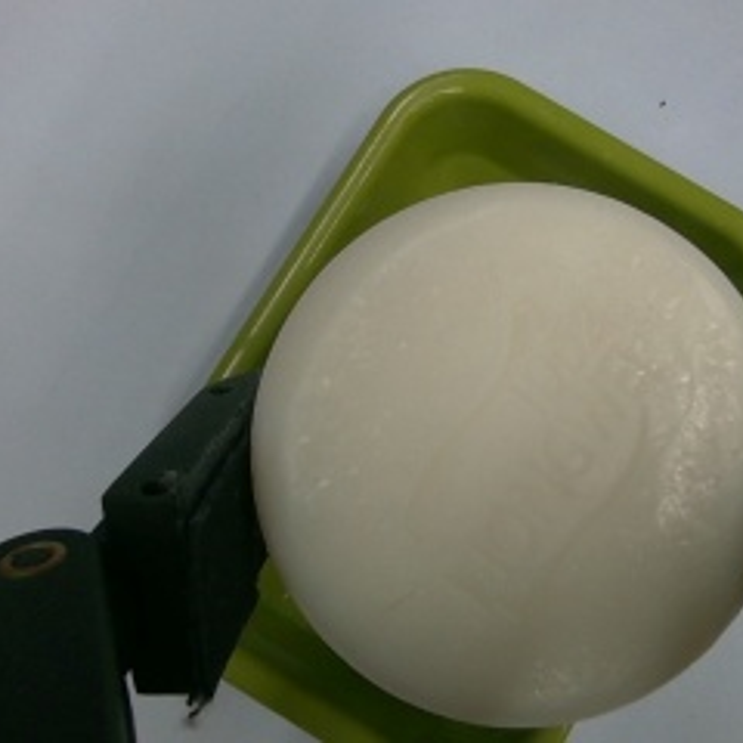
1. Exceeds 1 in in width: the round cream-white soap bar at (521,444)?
Yes.
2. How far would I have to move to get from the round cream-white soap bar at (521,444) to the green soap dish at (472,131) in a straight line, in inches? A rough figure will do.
4 in.
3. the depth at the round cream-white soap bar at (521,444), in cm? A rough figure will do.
7 cm.
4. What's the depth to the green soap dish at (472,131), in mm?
148 mm.
